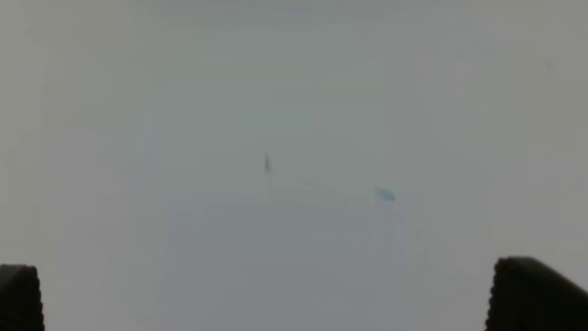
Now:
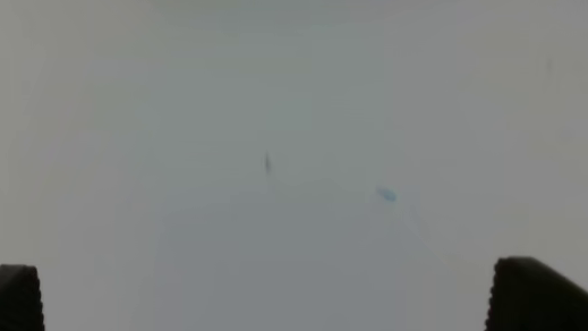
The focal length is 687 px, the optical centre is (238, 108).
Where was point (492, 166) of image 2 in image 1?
[492, 166]
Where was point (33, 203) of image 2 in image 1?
[33, 204]
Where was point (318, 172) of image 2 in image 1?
[318, 173]
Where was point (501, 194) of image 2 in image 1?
[501, 195]
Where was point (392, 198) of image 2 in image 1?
[392, 199]
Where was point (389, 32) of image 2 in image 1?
[389, 32]
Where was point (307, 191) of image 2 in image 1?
[307, 191]
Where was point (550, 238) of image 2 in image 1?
[549, 239]
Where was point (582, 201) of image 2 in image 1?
[582, 202]
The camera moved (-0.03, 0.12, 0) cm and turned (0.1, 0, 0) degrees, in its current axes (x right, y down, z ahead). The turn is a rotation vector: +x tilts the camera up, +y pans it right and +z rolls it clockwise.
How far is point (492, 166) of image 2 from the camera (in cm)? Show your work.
Match in image 1: (492, 166)
Lens distortion: small
Corrected for the turn = (492, 166) rotated by (-0.1, 0, 0) degrees = (492, 167)
Parallax in y = 167 - 166 = 1 px, too small to triangulate
Depth ≈ 41.5 cm
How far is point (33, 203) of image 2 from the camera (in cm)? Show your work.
Match in image 1: (33, 204)
Lens distortion: small
Corrected for the turn = (33, 204) rotated by (-0.1, 0, 0) degrees = (33, 205)
Parallax in y = 205 - 203 = 2 px, too small to triangulate
Depth ≈ 39.9 cm
